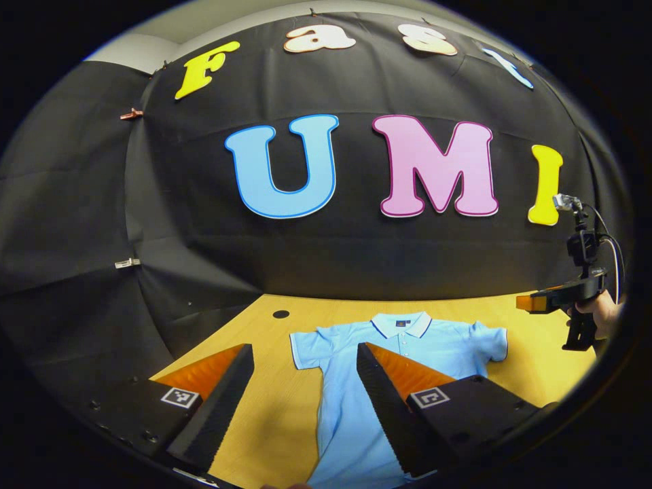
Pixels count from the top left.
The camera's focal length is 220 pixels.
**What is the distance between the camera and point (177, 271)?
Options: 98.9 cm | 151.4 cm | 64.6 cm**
64.6 cm

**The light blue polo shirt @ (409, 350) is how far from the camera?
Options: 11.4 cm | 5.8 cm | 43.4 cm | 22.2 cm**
43.4 cm

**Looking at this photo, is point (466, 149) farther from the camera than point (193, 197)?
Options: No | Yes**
No

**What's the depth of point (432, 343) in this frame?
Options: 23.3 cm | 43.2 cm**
43.2 cm

